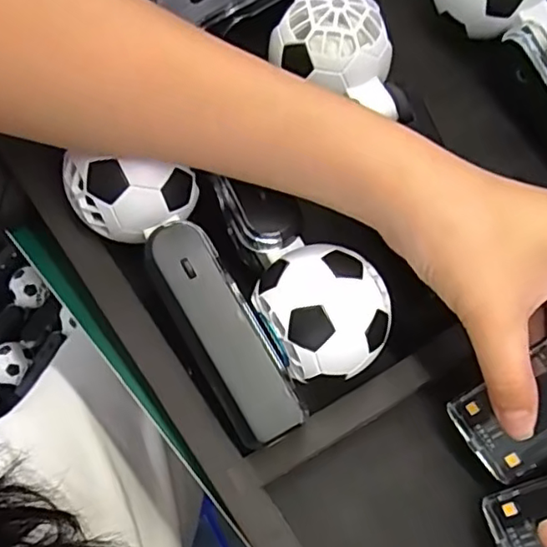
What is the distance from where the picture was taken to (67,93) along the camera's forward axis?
0.236 m

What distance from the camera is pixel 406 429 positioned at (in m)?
0.299

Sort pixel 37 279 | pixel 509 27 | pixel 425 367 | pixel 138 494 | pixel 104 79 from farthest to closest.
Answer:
pixel 37 279 → pixel 138 494 → pixel 509 27 → pixel 425 367 → pixel 104 79

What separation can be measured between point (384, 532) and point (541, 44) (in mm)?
270

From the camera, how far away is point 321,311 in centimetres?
26.0

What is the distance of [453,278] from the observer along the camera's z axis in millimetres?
242

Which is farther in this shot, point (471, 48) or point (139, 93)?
point (471, 48)

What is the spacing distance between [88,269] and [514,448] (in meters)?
0.225

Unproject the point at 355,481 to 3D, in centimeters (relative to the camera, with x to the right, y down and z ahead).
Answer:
(4.0, 10.3, 29.3)

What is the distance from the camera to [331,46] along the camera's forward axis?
312 millimetres

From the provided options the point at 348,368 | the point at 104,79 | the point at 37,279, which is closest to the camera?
the point at 104,79

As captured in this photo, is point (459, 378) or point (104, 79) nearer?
point (104, 79)

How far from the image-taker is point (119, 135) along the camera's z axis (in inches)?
9.97

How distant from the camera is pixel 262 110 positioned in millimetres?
239

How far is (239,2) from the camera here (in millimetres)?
331

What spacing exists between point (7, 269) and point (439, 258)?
912mm

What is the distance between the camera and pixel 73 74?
0.232 metres

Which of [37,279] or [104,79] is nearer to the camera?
[104,79]

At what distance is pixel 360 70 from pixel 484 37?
0.092 m

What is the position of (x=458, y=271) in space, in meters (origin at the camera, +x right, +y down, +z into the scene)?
(0.072, 0.000, 0.239)

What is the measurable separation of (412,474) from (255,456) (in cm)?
7.8

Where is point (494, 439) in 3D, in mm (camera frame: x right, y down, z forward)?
(102, 77, 276)

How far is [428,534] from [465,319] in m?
0.111
